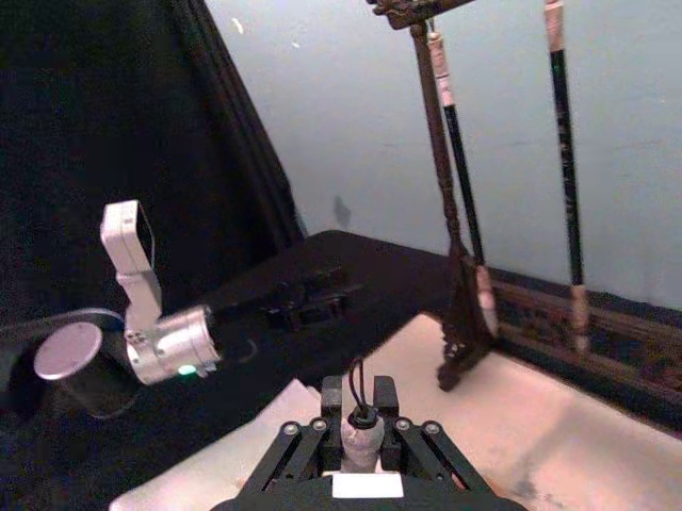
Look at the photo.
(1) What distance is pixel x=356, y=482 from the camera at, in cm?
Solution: 9 centimetres
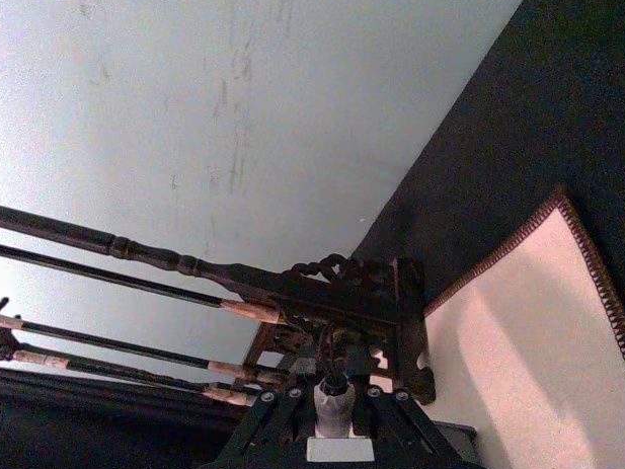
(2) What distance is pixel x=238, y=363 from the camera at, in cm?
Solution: 85 centimetres
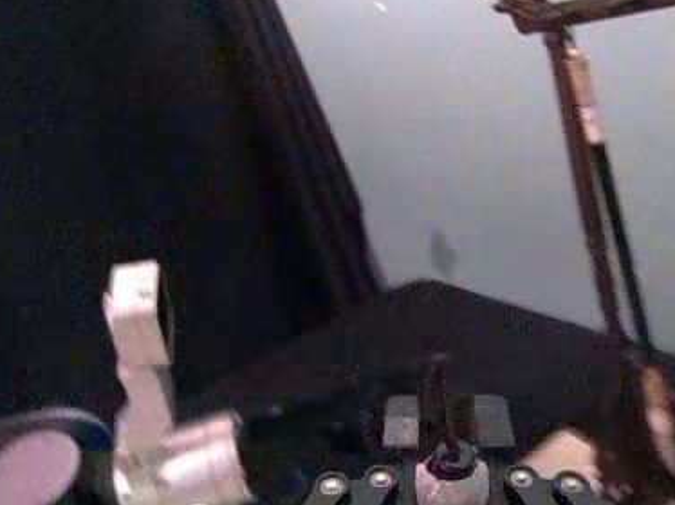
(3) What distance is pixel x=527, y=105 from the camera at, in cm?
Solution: 65 centimetres
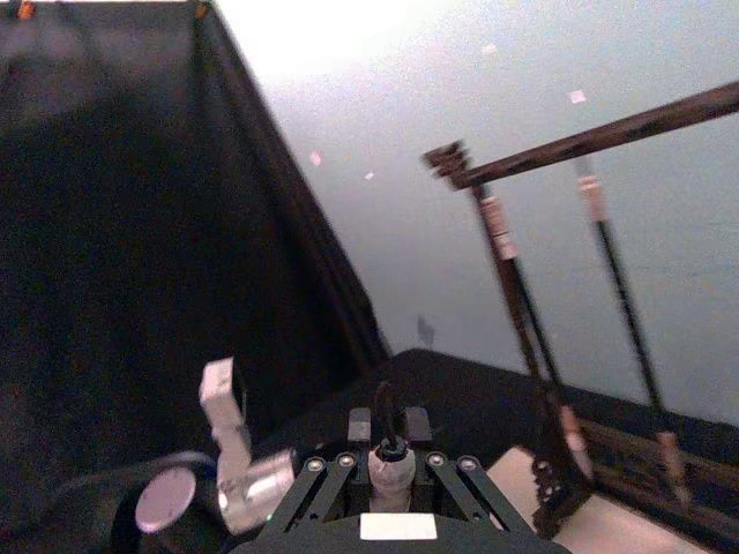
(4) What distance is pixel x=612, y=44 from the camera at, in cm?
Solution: 38 centimetres
